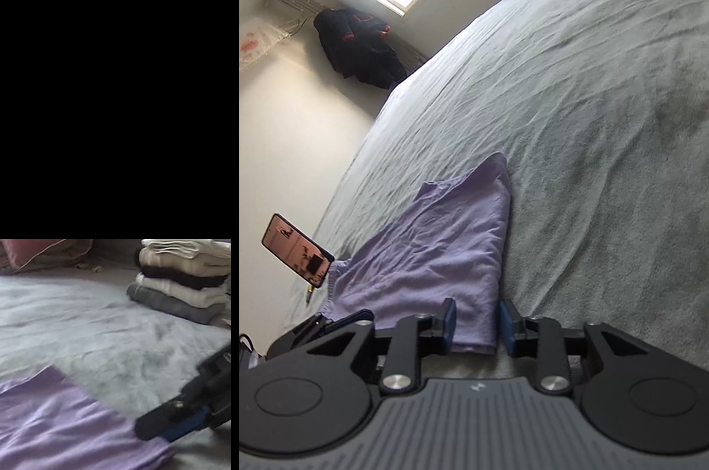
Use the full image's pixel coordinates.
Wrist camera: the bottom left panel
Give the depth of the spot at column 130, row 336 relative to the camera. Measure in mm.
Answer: 494mm
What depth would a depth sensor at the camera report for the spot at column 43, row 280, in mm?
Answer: 906mm
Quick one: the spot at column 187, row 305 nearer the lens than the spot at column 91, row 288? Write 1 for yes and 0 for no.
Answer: 1
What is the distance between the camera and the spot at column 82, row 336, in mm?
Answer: 478mm
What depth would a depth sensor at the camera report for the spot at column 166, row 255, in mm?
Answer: 643mm
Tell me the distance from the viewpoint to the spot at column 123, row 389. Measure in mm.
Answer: 329mm
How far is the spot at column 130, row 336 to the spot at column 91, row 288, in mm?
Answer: 359mm
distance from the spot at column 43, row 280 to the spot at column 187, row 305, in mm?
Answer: 455mm
